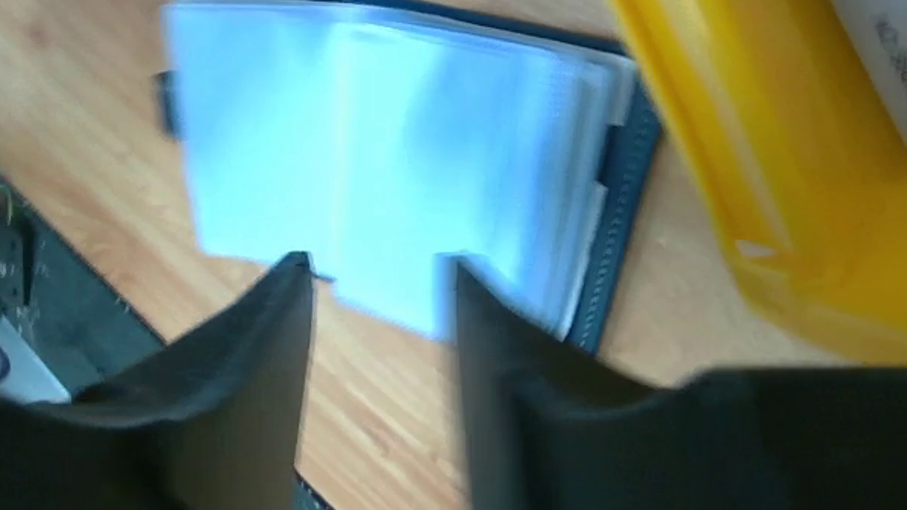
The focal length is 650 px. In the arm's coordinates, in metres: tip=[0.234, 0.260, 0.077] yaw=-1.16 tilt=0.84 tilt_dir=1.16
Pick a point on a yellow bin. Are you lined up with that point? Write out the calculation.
Yellow bin: pixel (875, 236)
Where the gripper would land if lowered vertically: (459, 211)
Gap right in the image ≈ 0.093 m
Gap up in the image ≈ 0.020 m (measured in the arm's xy plane; from this camera angle, the point appears below the landing spot)
Image right, in the arm's axes = (cos(yaw), sin(yaw)) = (cos(-1.16), sin(-1.16)) = (0.399, -0.917)
Image up, in the arm's axes = (-sin(yaw), cos(yaw)) = (0.917, 0.399)
Move = gap right × image right + gap up × image up = 0.093 × (0.399, -0.917) + 0.020 × (0.917, 0.399) = (0.055, -0.077) m
Goal = tip + move = (0.234, 0.260) + (0.055, -0.077) = (0.289, 0.183) m
Length of the move = √(0.055² + (-0.077)²) = 0.095 m
Lined up (within 0.02 m)? 0.095 ≥ 0.02, so no
